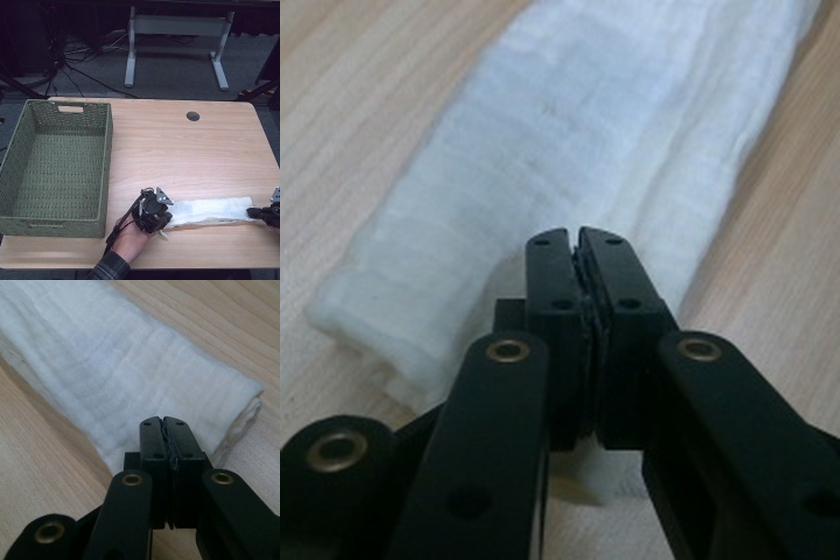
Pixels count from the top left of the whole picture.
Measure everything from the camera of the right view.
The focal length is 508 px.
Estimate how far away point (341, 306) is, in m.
0.112
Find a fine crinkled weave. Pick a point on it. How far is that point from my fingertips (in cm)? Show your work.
Where the fingertips would meet: at (581, 289), depth ≈ 11.2 cm
Fine crinkled weave: at (603, 150), depth ≈ 12.9 cm
Ahead = object depth − fingertip depth = 12.9 − 11.2 = 1.7 cm
Right of the fingertips ≈ 0.7 cm
Down from the fingertips ≈ -3.5 cm
Distance = √(ahead² + right² + down²) = √(1.7² + 0.7² + (-3.5)²) = 4.0 cm
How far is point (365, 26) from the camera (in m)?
0.142
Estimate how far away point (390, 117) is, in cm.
13.3
